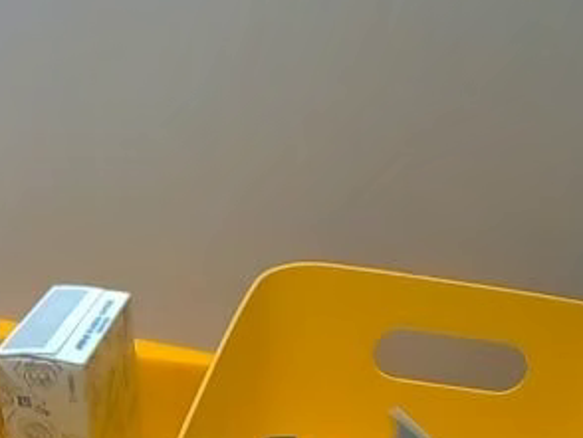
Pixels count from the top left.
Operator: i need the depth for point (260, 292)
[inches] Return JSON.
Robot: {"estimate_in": 14.3}
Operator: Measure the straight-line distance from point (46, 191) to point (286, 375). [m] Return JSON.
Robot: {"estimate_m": 0.157}
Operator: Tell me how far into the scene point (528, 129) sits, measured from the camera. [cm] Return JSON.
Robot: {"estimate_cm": 38.0}
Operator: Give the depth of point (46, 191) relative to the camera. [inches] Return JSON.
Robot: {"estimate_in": 17.0}
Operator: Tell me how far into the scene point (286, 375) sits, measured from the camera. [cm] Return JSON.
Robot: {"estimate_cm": 39.7}
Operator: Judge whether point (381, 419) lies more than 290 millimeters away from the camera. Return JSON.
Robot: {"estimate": true}
